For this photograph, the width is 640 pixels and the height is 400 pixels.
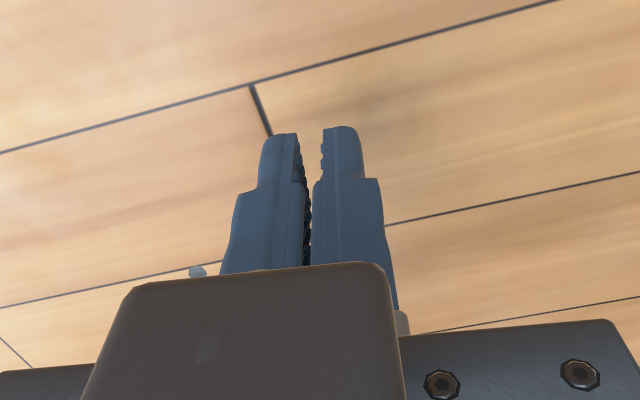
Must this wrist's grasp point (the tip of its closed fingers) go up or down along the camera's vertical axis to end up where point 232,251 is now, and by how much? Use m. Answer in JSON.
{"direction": "down", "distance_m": 0.022}

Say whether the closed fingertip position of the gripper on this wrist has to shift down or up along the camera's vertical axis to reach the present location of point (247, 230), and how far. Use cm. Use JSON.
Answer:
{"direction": "down", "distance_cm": 1.7}

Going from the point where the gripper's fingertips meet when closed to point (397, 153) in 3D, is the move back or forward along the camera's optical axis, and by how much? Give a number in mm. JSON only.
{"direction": "forward", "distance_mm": 41}

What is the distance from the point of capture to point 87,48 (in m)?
0.174

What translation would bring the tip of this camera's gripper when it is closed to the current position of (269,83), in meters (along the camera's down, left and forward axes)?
(-0.032, 0.017, 0.023)

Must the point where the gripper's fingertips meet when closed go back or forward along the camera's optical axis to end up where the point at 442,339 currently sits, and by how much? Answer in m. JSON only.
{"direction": "back", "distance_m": 0.086}

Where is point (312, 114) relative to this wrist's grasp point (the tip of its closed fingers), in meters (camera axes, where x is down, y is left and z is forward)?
(-0.022, 0.002, 0.031)

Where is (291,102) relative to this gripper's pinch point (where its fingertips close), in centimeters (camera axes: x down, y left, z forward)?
(-2.6, 1.0, 2.8)

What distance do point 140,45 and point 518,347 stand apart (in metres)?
0.157

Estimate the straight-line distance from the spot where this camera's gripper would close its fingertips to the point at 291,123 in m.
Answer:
0.039

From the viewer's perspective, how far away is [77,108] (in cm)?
18.8

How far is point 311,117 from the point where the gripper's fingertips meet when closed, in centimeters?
3.8

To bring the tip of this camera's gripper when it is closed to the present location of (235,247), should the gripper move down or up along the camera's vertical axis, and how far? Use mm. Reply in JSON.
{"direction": "down", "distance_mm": 21}

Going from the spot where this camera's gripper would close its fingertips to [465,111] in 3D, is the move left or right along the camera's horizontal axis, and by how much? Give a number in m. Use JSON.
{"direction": "right", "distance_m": 0.056}

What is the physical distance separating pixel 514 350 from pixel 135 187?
0.178m

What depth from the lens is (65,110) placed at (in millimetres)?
188

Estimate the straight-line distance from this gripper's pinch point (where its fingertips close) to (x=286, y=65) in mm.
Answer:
44

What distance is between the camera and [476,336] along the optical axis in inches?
2.81

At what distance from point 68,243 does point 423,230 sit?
16.3 cm

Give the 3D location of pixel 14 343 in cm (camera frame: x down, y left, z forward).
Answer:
(7.9, 16.9, 27.4)
